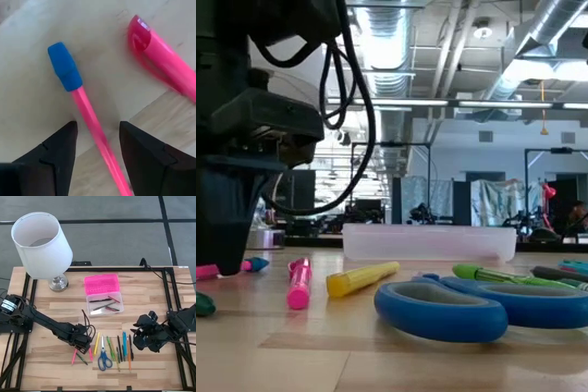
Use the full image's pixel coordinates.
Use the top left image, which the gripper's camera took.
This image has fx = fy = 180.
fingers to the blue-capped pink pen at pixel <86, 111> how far About 2.3 cm.
